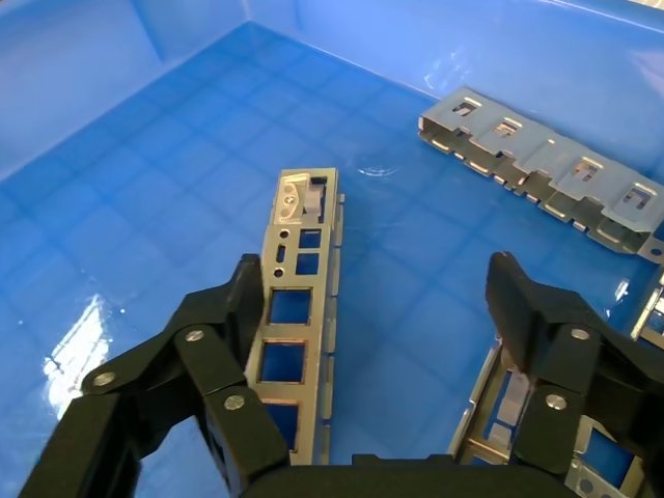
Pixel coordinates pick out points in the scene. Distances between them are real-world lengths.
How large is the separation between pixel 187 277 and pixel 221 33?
19.9 cm

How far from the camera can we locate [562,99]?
20.3 centimetres

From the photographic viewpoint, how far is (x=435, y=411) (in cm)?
16.1

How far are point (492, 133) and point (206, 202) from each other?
145 mm

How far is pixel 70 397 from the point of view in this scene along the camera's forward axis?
185 millimetres

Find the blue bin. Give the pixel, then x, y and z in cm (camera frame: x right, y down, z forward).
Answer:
(64,83), at (-15.8, -9.8, 27.2)

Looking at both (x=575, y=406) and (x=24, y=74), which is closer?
(x=575, y=406)

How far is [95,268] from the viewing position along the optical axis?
0.221 m

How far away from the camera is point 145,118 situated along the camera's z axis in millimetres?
280

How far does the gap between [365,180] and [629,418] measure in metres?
0.155

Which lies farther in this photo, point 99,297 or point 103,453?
point 99,297

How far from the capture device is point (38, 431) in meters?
0.180

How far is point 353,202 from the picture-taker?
0.219 meters

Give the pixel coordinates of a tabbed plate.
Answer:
(551,171)

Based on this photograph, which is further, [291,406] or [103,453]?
[291,406]

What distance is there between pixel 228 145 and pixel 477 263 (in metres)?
0.150

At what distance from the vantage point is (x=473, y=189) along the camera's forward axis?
21.3 cm

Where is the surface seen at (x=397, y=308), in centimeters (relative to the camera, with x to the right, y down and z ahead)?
(2.7, 2.5, 18.5)

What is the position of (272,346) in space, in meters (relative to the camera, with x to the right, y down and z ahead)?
(-0.021, 0.034, 0.160)
